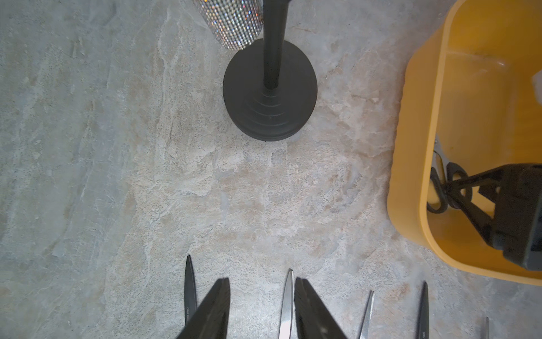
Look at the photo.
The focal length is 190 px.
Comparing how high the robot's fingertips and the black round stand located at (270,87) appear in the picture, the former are lower.
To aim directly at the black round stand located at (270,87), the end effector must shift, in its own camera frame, up.
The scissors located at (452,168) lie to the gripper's right.
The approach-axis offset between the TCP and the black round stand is 159 mm.
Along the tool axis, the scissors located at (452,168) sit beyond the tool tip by 134 mm.
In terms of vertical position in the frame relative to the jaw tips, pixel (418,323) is further down.
